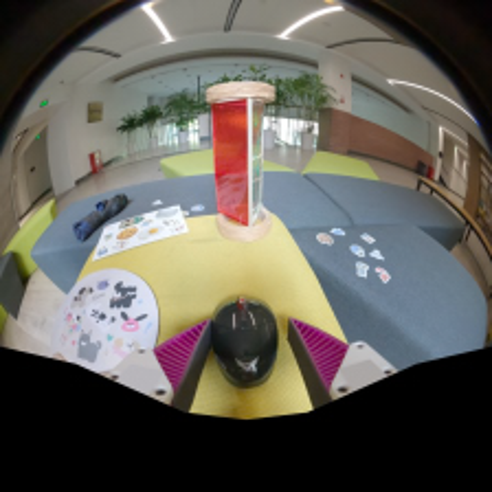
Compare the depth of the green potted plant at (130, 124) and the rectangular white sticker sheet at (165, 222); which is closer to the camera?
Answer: the rectangular white sticker sheet
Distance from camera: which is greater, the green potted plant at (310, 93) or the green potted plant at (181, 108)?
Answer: the green potted plant at (181, 108)
